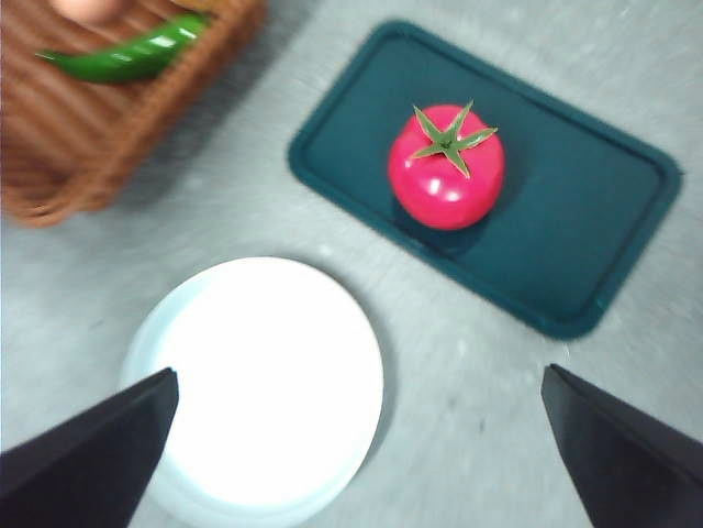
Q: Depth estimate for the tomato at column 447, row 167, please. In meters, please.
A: About 0.31 meters
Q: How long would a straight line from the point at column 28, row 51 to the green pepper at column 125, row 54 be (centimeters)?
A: About 12 centimeters
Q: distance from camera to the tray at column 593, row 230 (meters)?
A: About 0.36 meters
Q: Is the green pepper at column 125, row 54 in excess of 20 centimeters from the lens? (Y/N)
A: Y
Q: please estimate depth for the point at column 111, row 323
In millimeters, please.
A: About 390 millimeters
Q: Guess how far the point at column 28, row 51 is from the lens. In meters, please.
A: About 0.44 meters
